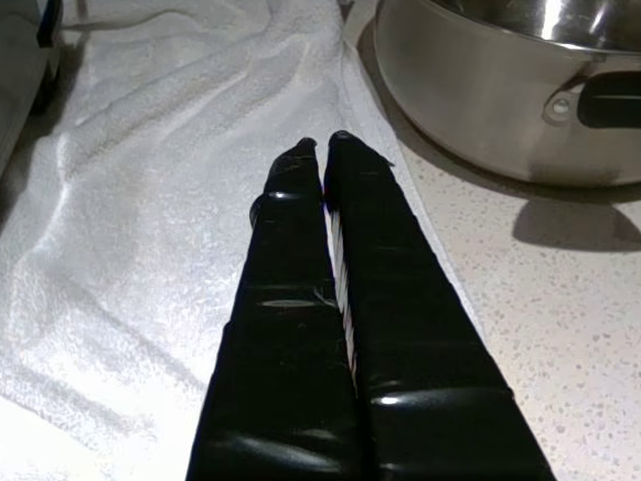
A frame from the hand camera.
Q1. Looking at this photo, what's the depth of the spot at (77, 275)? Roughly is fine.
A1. 37 cm

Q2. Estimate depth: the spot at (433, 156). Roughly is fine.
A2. 46 cm

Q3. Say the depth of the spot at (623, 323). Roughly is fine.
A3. 39 cm

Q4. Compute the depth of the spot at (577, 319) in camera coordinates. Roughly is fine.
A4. 39 cm

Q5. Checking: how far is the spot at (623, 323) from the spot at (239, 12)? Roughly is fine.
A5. 35 cm

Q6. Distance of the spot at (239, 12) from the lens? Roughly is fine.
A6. 54 cm

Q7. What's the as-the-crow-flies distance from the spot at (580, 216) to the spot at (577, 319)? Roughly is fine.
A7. 8 cm

